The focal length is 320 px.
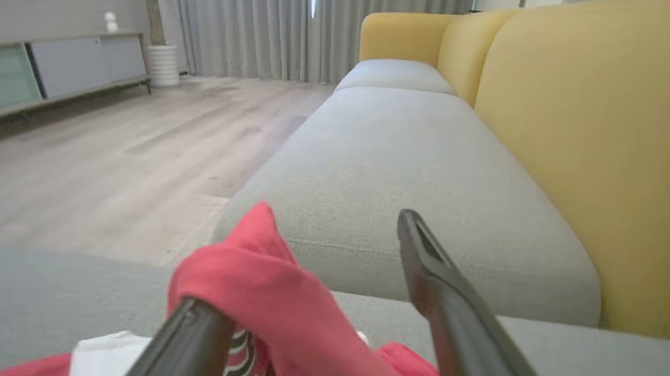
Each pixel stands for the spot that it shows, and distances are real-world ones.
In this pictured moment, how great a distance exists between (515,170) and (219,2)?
354.5cm

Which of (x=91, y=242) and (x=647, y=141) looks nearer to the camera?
(x=647, y=141)

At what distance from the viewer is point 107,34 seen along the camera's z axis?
2153mm

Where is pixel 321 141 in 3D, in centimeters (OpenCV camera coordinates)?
(-3.0, -10.2, 70.8)

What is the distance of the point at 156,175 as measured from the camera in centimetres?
133.0

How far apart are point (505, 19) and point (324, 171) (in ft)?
3.612

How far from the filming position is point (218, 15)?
10.849 ft

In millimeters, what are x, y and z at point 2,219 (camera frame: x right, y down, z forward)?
(-1111, 105, 1013)

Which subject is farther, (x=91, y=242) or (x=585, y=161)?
(x=91, y=242)

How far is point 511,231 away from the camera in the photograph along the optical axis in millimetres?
450

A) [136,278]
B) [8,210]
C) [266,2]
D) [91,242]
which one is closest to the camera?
[136,278]

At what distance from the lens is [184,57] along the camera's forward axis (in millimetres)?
3521

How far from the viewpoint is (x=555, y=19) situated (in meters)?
0.783

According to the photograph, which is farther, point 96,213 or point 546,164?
point 96,213

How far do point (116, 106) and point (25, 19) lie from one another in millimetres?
713

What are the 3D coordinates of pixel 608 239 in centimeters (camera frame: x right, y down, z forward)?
(38.0, 7.2, 44.4)

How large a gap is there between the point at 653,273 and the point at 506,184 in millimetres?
238

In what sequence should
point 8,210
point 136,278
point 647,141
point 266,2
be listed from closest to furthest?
point 136,278 < point 647,141 < point 8,210 < point 266,2

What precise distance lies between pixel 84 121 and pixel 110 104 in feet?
1.414

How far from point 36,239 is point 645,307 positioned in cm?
139.2

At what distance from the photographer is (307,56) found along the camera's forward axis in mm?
3336

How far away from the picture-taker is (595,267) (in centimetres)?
45.5

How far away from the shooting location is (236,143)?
1.705m
